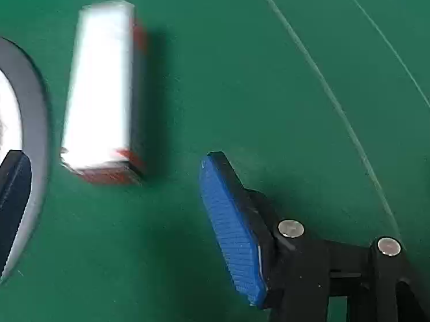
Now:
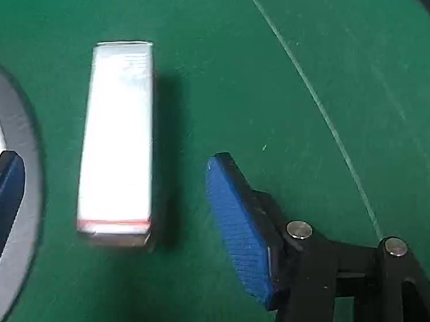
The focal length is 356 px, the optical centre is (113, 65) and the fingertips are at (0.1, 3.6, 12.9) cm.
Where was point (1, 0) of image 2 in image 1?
out of view
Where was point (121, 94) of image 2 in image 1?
[106, 50]
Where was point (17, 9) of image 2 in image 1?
out of view
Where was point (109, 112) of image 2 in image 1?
[95, 67]
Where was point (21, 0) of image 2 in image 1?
out of view
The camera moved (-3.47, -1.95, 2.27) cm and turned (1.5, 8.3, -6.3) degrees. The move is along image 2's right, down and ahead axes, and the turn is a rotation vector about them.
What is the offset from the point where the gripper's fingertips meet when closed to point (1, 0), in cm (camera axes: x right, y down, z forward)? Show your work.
In image 1: out of view, so can't triangulate
Estimated depth ≈ 27.4 cm
Right of the camera ≈ -9.0 cm
Down from the camera ≈ -5.3 cm
From the fingertips = (right, down, depth) - fingertips = (-9.0, -5.3, 27.4) - (0.1, 3.6, 12.9) = (-9.1, -8.9, 14.5) cm
Would closing now pinch that exact spot? no
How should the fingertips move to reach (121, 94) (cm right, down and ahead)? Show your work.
In image 1: (106, 50)
Lens distortion: small
Corrected for the turn = (106, 50) rotated by (-1.5, -8.3, 6.3) degrees = (55, 56)
Shift in x = 55 - 121 = -66 px
Pixels from centre = 55 - 113 = -58 px
Depth = (focal length * move right - pixels from centre * move ahead) / shift = (356 * (-3.47) - (-58) * 2.27) / (-66) = (-1235.32 - (-131.66)) / (-66) = -1103.66 / (-66) = 16.7 cm
Right of the camera = (x - centre x) * depth / focal length = (121 - 113) * 16.7 / 356 = 0.4 cm
Down from the camera = (y - centre y) * depth / focal length = (94 - 65) * 16.7 / 356 = 1.4 cm
From the fingertips = (right, down, depth) - fingertips = (0.4, 1.4, 16.7) - (0.1, 3.6, 12.9) = (0.3, -2.2, 3.8) cm
Would closing now pinch that exact spot? no
